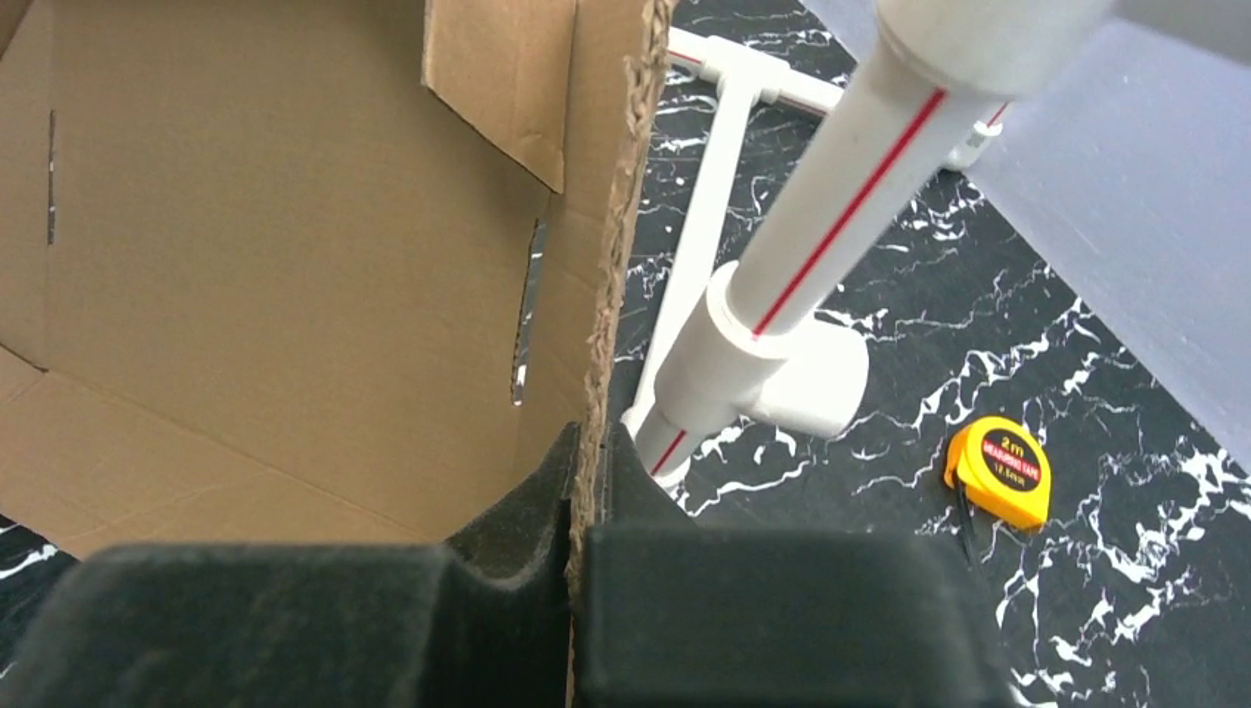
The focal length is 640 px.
Prompt: What are the coordinates, in m, of the yellow tape measure in a camera-centered frame with axes x forward, y right, z up?
Response: (0.373, 0.217, -0.057)

